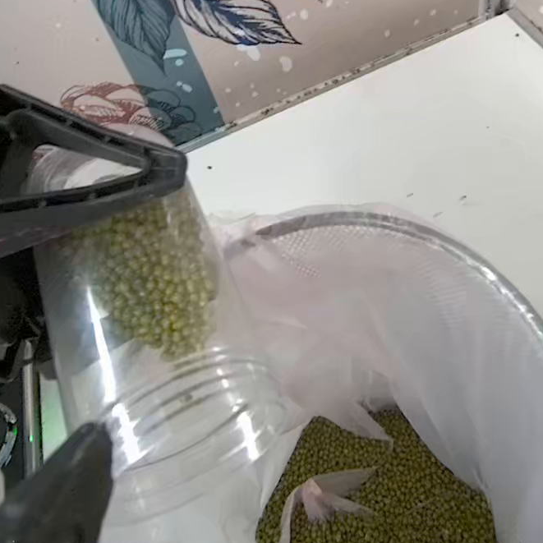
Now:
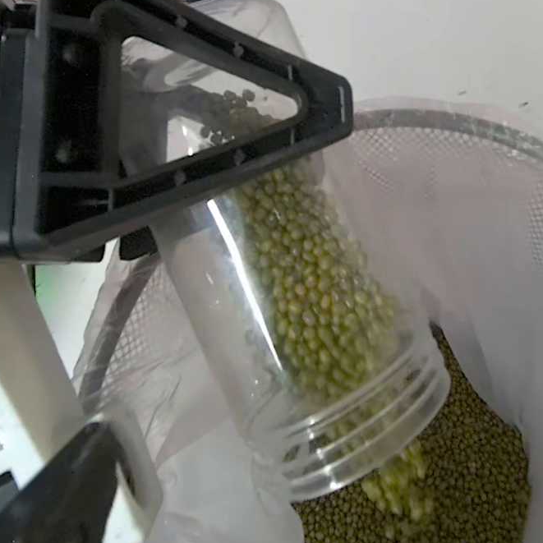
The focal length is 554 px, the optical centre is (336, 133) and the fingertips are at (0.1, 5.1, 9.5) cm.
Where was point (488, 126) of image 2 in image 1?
[377, 217]
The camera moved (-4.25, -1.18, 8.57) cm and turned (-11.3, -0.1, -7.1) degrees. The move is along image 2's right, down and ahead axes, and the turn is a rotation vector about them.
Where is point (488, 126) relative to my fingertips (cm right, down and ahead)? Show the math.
In image 1: (377, 217)
Lens distortion: small
Without the rotation = (377, 217) rotated by (11.3, 0.1, 7.1) degrees = (374, 112)
Parallax in x = 374 - 488 = -114 px
Pixels from centre = 374 - 336 = 38 px
Depth = (focal length · move right - pixels from centre · move ahead) / parallax = (554 · (-4.25) - 38 · 8.57) / (-114) = (-2354.5 - 325.66) / (-114) = -2680.16 / (-114) = 23.5 cm
Right of the camera = (x - centre x) · depth / focal length = (488 - 336) · 23.5 / 554 = 6.4 cm
Down from the camera = (y - centre y) · depth / focal length = (126 - 133) · 23.5 / 554 = -0.3 cm
Offset = (right, down, depth) - fingertips = (6.4, -0.3, 23.5) - (0.1, 5.1, 9.5) = (6.3, -5.4, 14.0) cm
Between the fingers? no
